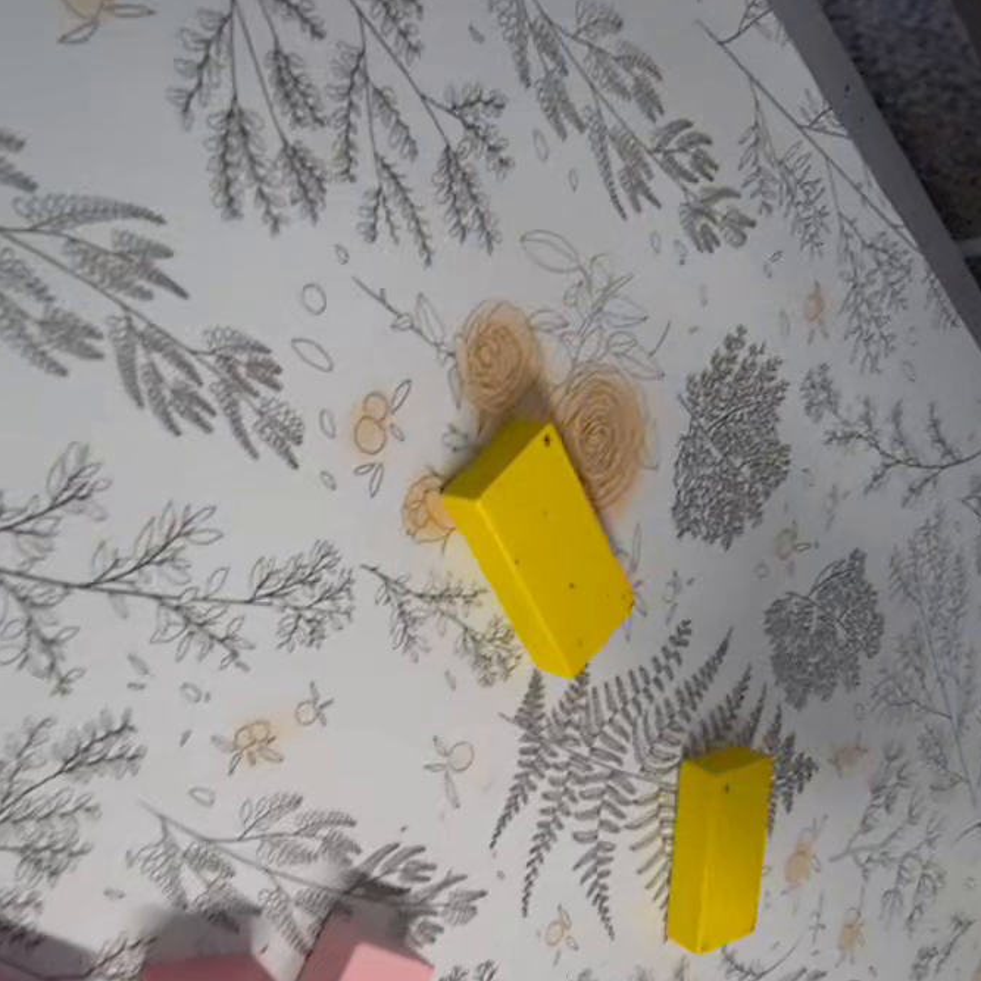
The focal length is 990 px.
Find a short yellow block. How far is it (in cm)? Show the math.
Location: (515, 497)
Endpoints: (487, 445), (601, 646)
Size in pixels = √((601 - 487)² + (646 - 445)²) = 231 px
Physical size ≈ 6.2 cm
Depth = focal length · physical size / size in pixels = 990 · 6.2 / 231 = 26.6 cm
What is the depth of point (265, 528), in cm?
22.5
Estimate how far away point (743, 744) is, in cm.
34.4
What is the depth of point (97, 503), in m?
0.20
